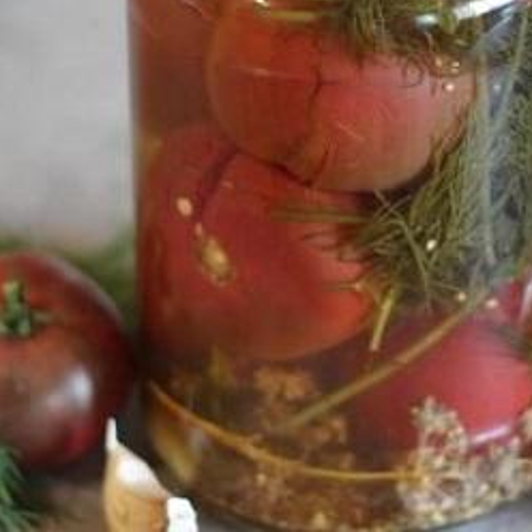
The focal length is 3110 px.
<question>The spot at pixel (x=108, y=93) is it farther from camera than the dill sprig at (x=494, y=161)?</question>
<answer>Yes</answer>
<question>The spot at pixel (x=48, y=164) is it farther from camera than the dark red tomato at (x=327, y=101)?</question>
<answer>Yes</answer>
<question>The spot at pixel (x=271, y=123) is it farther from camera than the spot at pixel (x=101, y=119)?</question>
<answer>No</answer>
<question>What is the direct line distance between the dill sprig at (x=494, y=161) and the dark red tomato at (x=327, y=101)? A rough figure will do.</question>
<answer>40 mm</answer>
